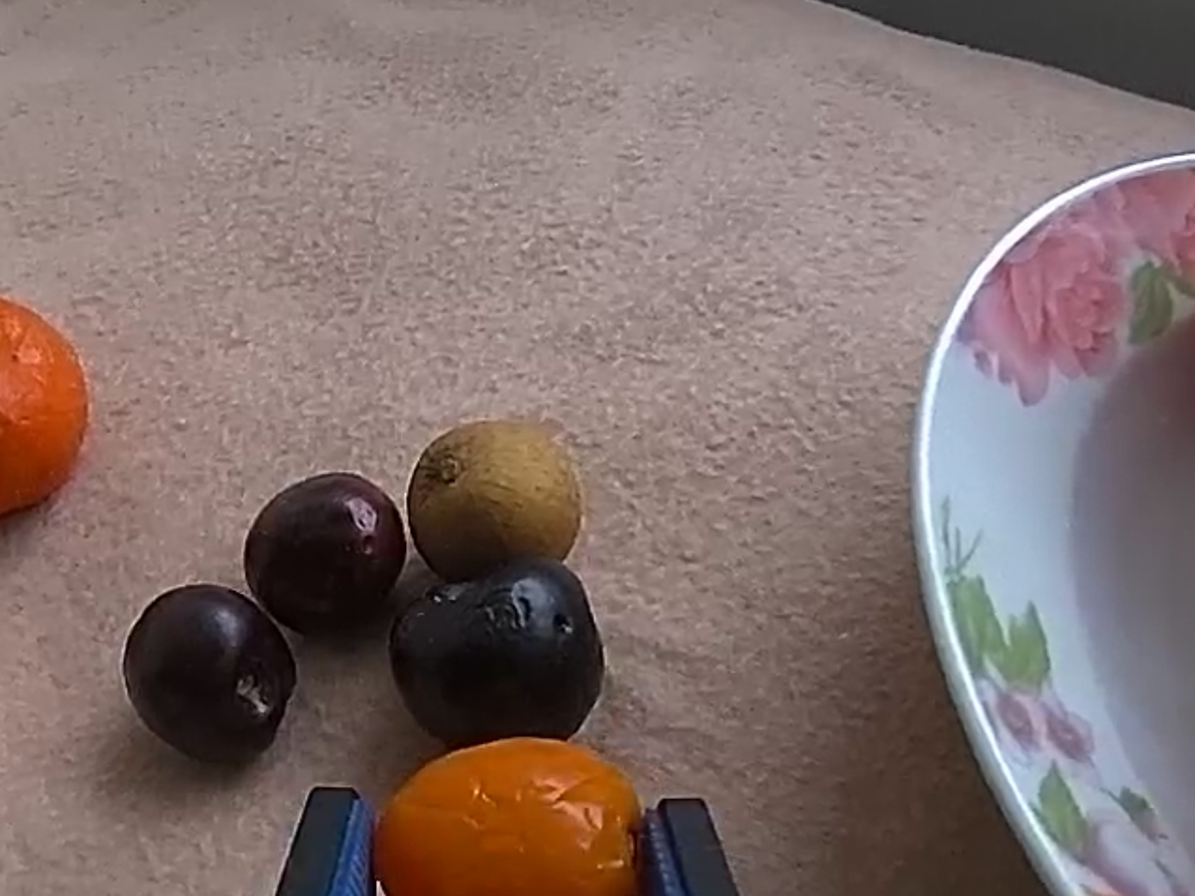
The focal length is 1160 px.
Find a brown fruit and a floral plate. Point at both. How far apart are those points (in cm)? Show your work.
Brown fruit: pixel (497, 493), depth ≈ 15.7 cm
Floral plate: pixel (1068, 555), depth ≈ 14.2 cm
Difference in the image plane ≈ 7.7 cm
Depth difference = 15.7 - 14.2 = 1.5 cm
Total distance = √(difference in the image plane² + depth difference²) = √(7.7² + 1.5²) = 7.8 cm
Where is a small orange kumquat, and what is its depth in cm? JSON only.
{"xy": [510, 850], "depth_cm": 11.4}
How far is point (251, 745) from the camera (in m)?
0.155
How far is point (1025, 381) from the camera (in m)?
0.152
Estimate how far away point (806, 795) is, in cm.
14.6
